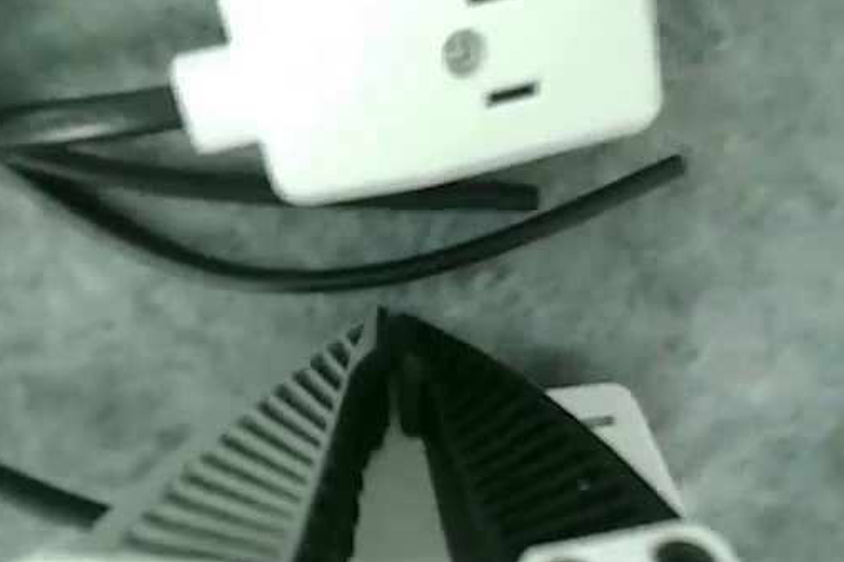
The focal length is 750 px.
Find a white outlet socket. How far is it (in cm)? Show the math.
Position in the image: (437, 44)
Opposite edges: (177, 102), (653, 9)
Apparent size = √((653 - 177)² + (102 - 9)²) = 485 px
True size ≈ 5.7 cm
Distance = focal length · true size / apparent size = 750 · 5.7 / 485 = 8.8 cm
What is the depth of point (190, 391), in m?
0.12
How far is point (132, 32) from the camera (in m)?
0.10
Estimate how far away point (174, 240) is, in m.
0.11
